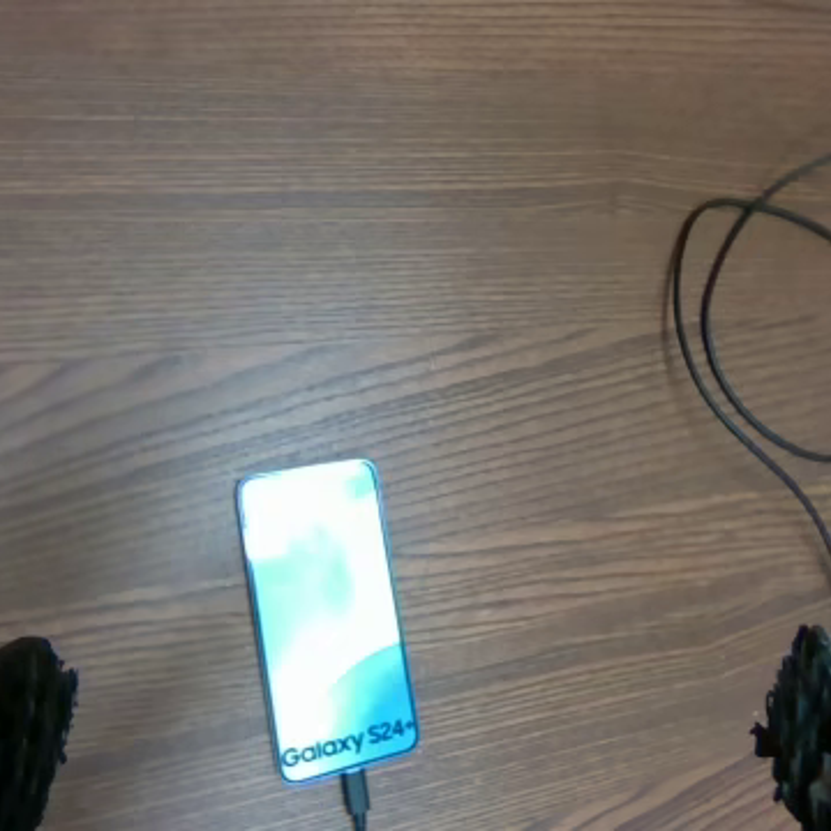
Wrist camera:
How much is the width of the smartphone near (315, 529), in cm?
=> roughly 7.3 centimetres
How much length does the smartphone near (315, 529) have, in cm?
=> roughly 15.9 centimetres
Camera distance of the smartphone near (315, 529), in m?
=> roughly 0.404 metres
